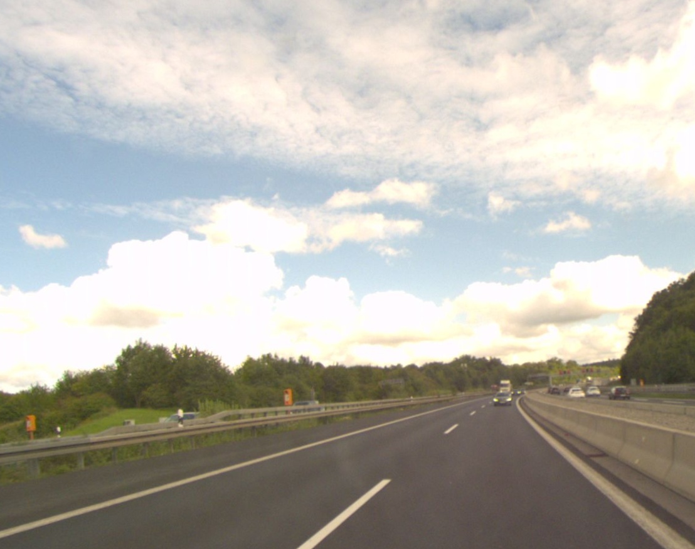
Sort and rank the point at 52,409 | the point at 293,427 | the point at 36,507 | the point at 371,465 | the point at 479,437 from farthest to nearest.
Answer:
the point at 52,409
the point at 293,427
the point at 479,437
the point at 371,465
the point at 36,507

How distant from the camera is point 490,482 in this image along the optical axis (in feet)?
31.5

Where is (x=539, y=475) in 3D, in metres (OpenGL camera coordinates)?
(3.67, -3.79, -10.09)

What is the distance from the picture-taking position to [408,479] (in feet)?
34.6

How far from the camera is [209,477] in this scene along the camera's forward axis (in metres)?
12.6

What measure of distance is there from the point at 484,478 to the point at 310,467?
15.7 ft

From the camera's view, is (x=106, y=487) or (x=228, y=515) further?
(x=106, y=487)

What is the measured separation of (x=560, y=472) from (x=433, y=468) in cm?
287

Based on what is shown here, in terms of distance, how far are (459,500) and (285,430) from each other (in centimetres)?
2016

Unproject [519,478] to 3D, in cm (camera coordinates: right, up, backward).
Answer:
(317, -371, -976)

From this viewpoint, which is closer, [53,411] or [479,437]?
[479,437]

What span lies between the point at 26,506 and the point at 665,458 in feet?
34.6

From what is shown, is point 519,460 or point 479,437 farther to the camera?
point 479,437

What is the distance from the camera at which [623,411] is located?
61.6 feet

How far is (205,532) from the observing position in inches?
290

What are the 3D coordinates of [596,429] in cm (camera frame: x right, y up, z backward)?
(681, -410, -1418)

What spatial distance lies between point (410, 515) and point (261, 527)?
1943 mm

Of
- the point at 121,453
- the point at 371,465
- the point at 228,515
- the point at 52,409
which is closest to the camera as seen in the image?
the point at 228,515

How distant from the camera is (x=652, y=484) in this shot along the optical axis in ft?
26.7

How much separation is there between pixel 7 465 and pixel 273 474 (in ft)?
17.5

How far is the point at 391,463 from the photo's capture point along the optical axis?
1316 cm

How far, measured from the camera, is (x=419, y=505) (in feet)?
26.3

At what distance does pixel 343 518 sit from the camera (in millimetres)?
7492
